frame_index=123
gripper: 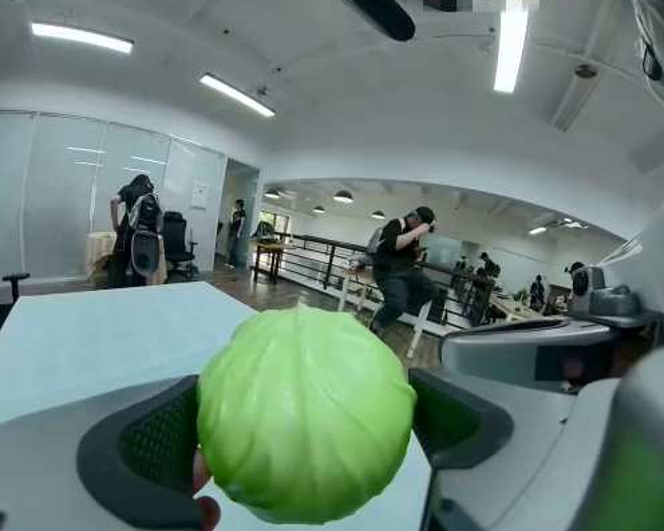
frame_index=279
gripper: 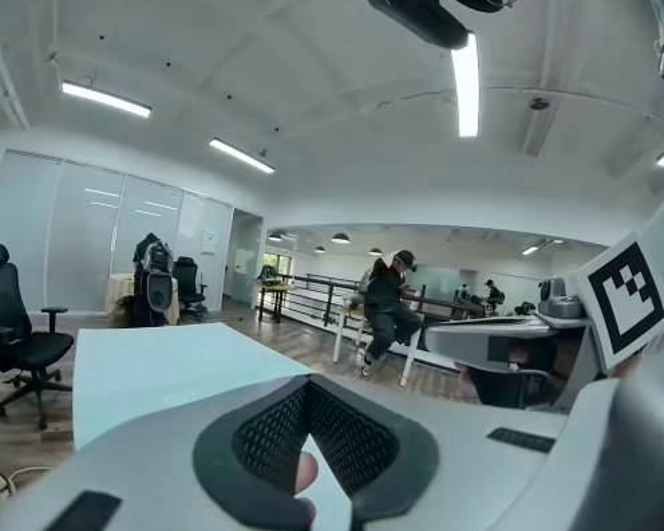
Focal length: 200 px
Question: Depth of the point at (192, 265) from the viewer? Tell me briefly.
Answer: Close to 2.98 meters.

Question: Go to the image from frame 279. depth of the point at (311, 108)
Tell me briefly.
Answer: Roughly 2.68 meters from the viewpoint.

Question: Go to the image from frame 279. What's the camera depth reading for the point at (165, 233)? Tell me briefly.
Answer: Estimated at 2.67 meters.

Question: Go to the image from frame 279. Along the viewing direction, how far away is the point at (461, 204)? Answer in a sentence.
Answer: It's about 2.82 meters away.

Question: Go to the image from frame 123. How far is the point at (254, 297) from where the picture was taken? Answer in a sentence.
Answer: Its depth is about 2.67 meters.

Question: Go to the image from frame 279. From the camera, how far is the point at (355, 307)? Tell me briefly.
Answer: Depth: 2.48 meters.

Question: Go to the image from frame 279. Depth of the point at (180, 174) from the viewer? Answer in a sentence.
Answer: I'd estimate 2.75 meters.

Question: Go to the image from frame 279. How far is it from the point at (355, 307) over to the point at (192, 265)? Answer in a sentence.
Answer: That's roughly 2.79 meters.

